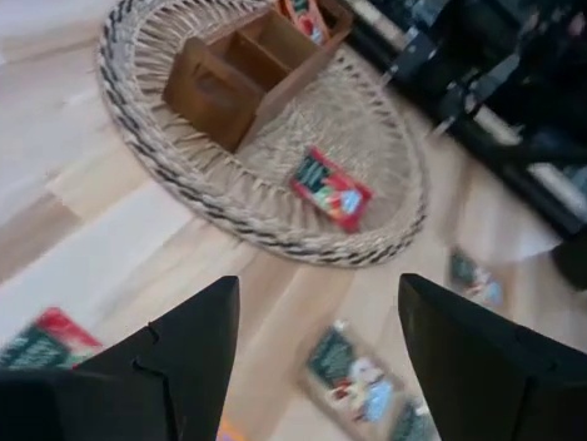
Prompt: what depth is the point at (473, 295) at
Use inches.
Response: I'd say 16.5 inches.

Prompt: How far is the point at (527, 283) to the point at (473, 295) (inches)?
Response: 4.8 inches or so.

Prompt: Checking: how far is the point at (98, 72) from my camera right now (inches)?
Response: Roughly 12.9 inches from the viewpoint.

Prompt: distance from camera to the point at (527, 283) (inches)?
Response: The point at (527, 283) sits about 19.4 inches away.

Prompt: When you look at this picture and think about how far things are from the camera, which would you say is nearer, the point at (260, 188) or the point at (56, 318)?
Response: The point at (56, 318) sits closer.

